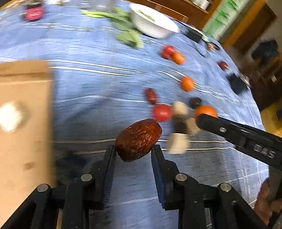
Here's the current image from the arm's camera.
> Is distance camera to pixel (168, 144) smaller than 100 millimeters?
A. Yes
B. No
B.
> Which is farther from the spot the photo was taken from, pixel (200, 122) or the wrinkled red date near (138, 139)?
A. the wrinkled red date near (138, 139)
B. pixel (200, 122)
B.
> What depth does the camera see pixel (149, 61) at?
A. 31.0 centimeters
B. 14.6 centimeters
A.
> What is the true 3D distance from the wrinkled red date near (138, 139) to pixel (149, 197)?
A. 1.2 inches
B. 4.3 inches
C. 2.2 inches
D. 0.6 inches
B.
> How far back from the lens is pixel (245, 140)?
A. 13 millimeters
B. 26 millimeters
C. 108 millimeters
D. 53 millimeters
C.
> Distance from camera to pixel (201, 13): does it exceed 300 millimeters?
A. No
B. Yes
B.
